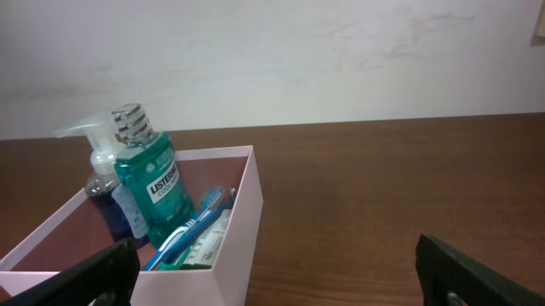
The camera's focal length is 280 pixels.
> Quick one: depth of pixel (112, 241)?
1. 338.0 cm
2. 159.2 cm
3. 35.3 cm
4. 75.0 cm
3
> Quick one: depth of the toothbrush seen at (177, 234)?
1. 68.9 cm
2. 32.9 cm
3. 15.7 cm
2
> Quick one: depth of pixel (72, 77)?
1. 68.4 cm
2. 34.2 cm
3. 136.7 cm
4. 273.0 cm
1
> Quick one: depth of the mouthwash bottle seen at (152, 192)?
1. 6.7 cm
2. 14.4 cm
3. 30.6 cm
3
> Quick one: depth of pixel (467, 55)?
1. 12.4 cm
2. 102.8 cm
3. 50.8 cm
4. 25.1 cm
3
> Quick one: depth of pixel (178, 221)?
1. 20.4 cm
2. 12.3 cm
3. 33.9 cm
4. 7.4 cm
3
